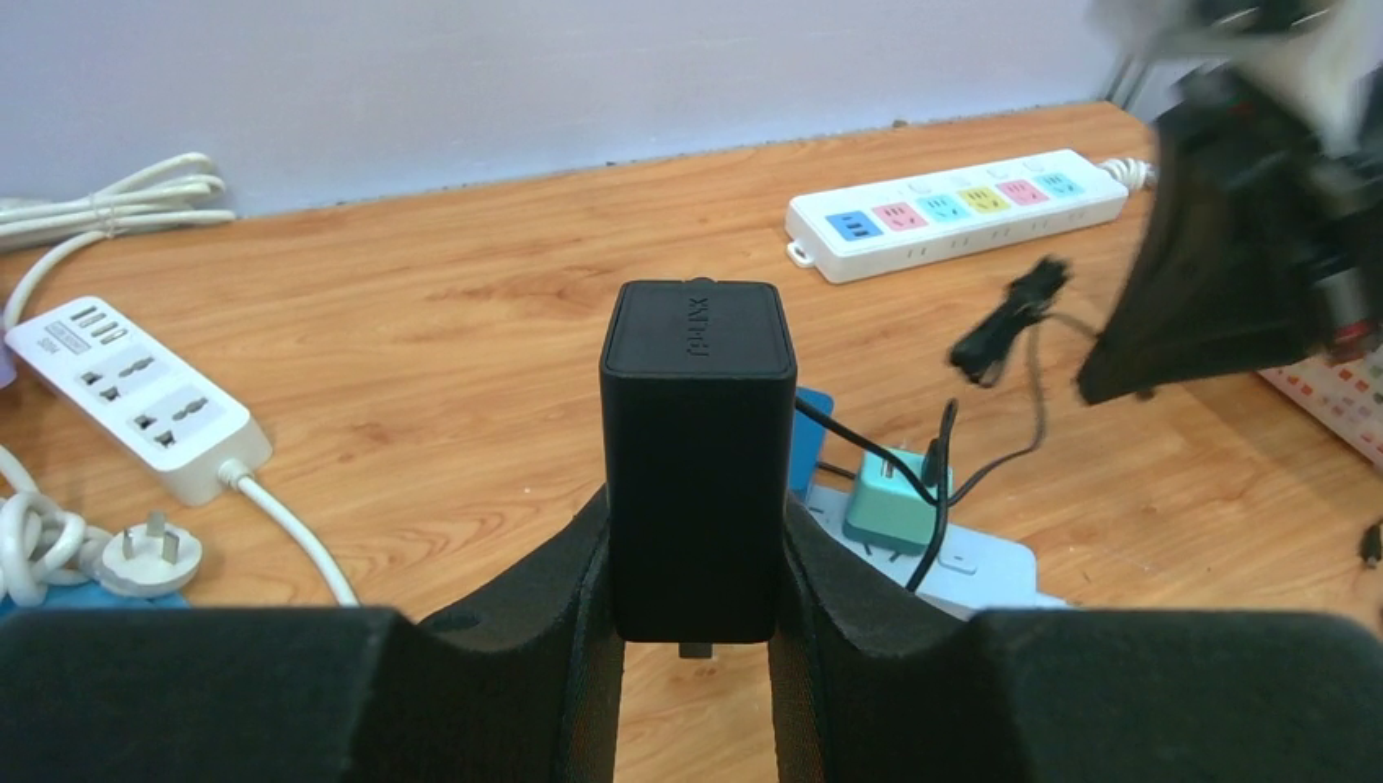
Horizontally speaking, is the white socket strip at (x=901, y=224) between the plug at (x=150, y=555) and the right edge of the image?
Yes.
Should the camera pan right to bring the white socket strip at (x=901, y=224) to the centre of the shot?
Yes.
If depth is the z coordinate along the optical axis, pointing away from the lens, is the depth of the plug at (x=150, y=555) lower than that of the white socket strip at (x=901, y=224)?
Yes.
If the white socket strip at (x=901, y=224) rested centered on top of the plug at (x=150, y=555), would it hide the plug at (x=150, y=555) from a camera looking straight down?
Yes.
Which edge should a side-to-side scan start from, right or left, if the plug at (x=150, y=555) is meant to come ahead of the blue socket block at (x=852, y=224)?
Left.
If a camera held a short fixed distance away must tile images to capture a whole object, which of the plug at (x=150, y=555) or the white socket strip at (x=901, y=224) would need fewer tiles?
The plug.
